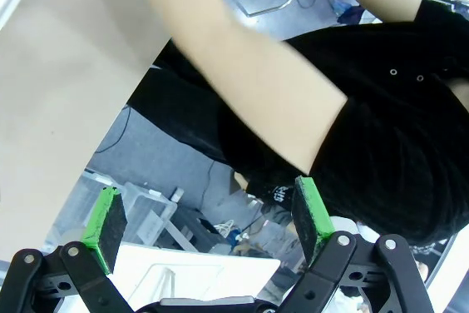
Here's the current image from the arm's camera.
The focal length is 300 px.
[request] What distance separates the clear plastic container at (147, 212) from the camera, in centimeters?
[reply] 195.8 centimetres
